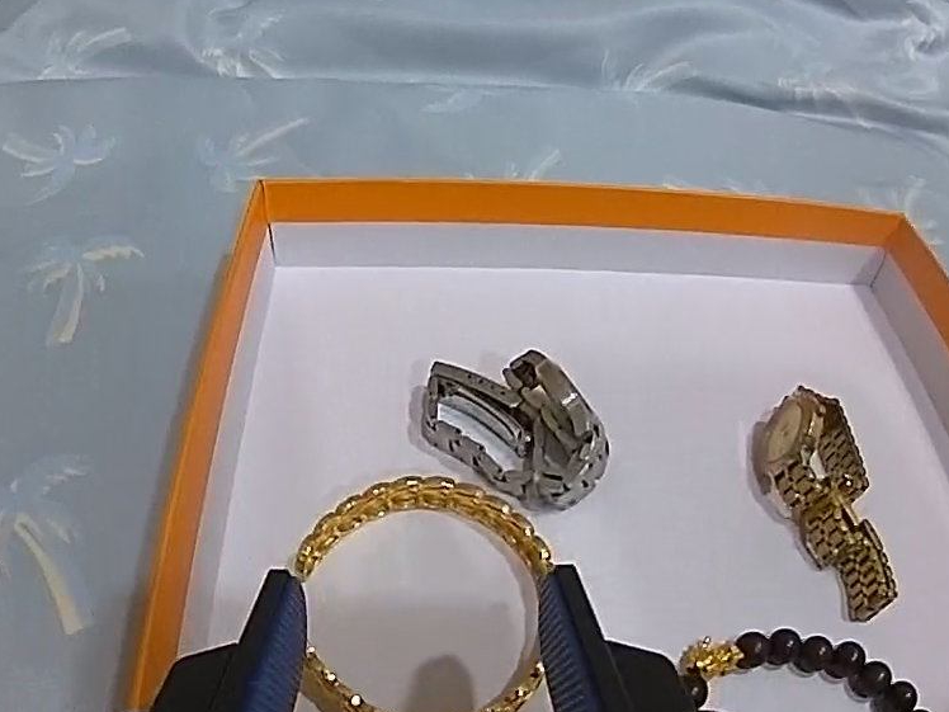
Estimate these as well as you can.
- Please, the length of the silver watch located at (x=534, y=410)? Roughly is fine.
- 49 mm
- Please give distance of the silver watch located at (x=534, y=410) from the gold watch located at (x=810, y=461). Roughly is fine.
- 70 mm
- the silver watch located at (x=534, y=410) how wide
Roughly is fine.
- 32 mm
